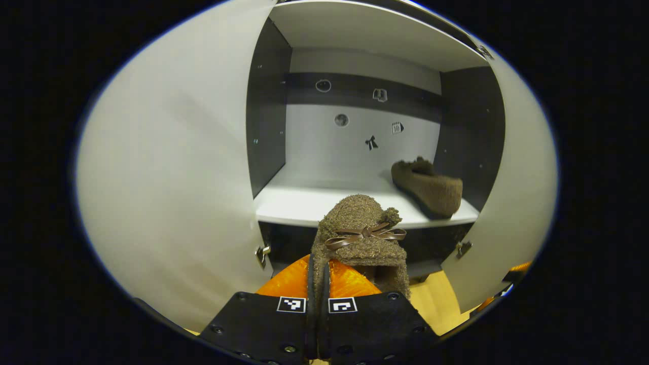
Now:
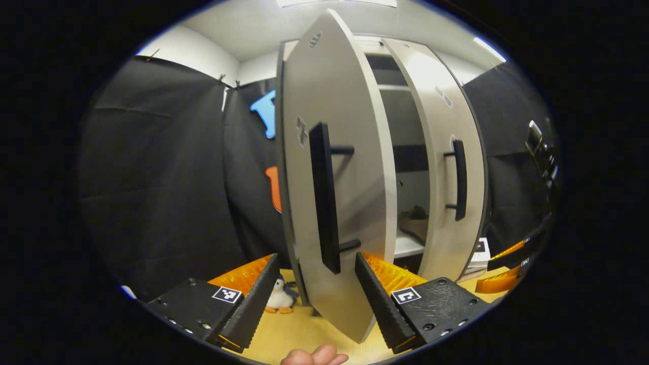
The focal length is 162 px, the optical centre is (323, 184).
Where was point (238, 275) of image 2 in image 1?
moved
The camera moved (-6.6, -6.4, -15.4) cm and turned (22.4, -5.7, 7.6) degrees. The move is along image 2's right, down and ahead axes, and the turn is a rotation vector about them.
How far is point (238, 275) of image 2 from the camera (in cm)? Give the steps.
Match in image 1: it moved, so can't triangulate
Depth by eye ≈ 8.5 cm
